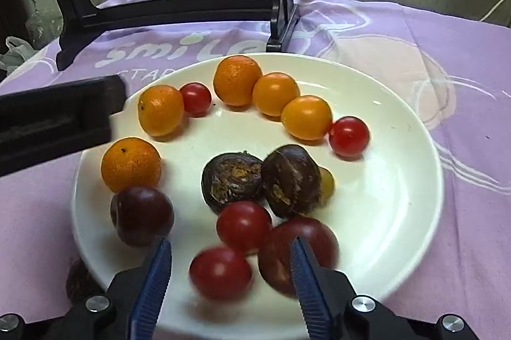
What's the grasp width for the tomato @ (221,272)? (in cm) Round it.
Answer: 3
Looking at this photo, what's the depth of the tomato @ (221,272)? (in cm) Round it.
Answer: 15
